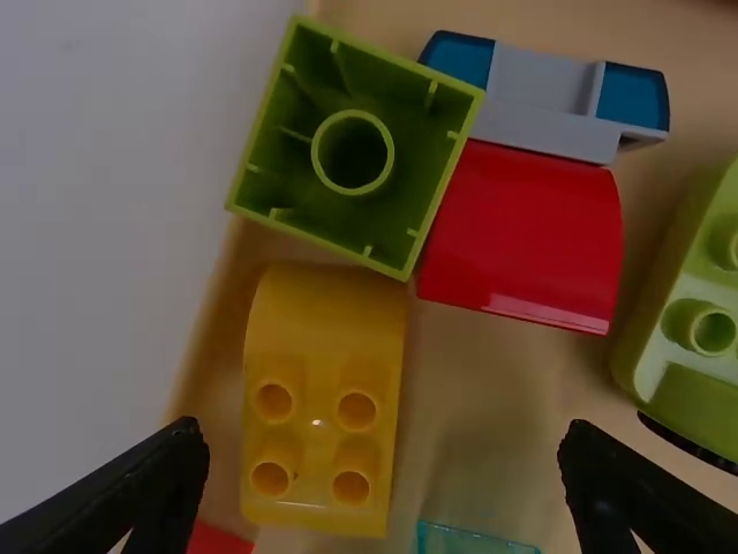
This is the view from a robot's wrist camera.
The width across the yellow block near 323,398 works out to 3.1 cm.
